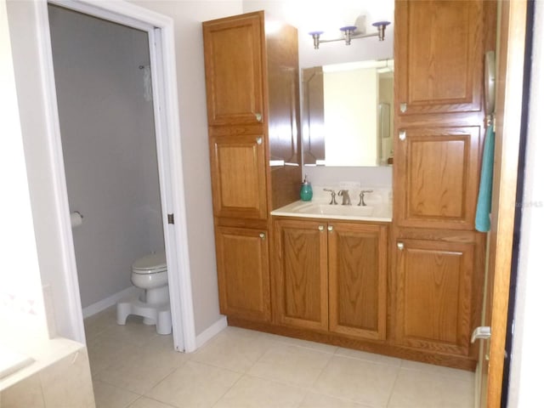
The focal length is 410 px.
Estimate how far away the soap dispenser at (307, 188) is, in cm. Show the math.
Opposite edges: (306, 176), (306, 201)
Actual size ≈ 19.0 cm
Apparent size = 201 - 176 = 25 px
Depth = focal length · actual size / apparent size = 410 · 19.0 / 25 = 311.6 cm
